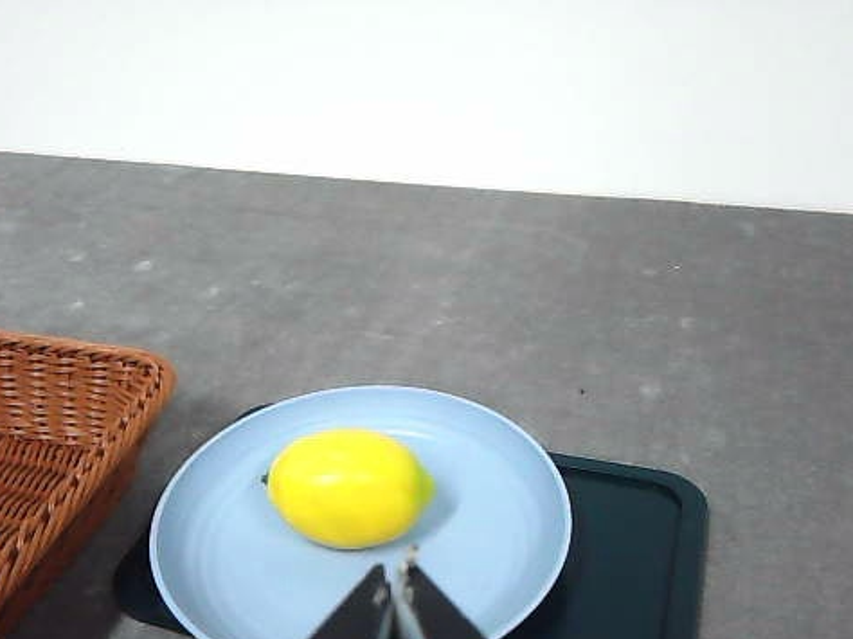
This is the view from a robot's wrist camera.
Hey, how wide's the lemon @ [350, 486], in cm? I'd put it at 6.4 centimetres.
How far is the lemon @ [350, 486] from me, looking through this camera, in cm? Its depth is about 36.2 centimetres.
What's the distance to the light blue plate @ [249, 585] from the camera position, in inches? Around 14.9 inches.
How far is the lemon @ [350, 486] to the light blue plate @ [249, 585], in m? The distance is about 0.069 metres.
